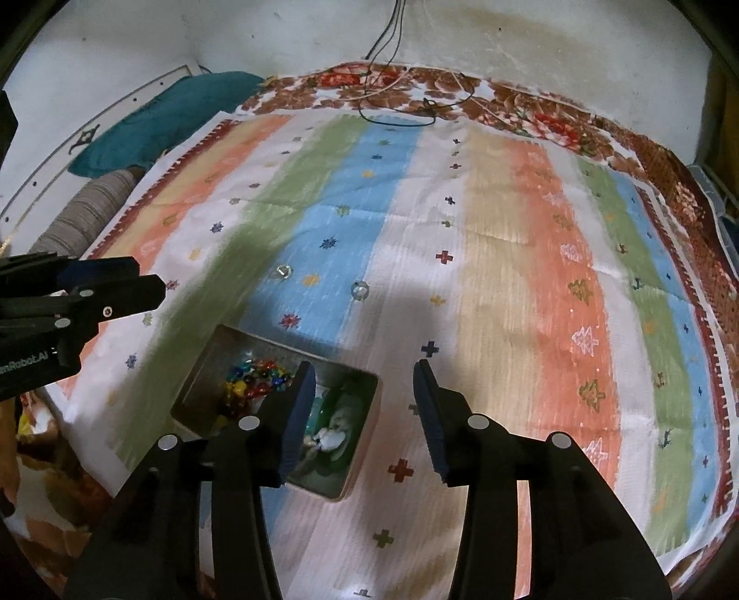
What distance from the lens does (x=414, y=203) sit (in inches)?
14.87

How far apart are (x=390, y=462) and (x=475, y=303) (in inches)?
7.09

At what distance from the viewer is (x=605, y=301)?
0.279 metres

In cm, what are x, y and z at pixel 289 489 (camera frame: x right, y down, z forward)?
(-6.3, 15.1, 18.5)

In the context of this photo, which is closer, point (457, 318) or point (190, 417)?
point (190, 417)

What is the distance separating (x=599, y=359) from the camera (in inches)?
9.41

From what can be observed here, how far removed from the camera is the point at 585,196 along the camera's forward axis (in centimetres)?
41.0

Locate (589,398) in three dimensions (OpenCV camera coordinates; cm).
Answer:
(22.8, 10.0, 21.6)

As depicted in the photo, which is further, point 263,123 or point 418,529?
point 263,123

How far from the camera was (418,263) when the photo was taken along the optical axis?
316 millimetres

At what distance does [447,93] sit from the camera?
0.640 meters

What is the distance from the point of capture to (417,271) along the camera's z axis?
311mm

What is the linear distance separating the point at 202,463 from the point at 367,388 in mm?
144

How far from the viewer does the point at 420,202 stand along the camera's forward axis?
0.378 meters

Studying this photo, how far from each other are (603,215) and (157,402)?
2.416 ft

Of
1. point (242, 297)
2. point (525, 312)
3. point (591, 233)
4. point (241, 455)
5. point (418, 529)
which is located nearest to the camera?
point (241, 455)

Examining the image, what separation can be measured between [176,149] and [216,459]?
839 mm

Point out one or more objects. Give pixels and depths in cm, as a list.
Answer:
- shallow metal tin [365,383]: 19.5 cm
- striped bedspread [508,240]: 33.4 cm
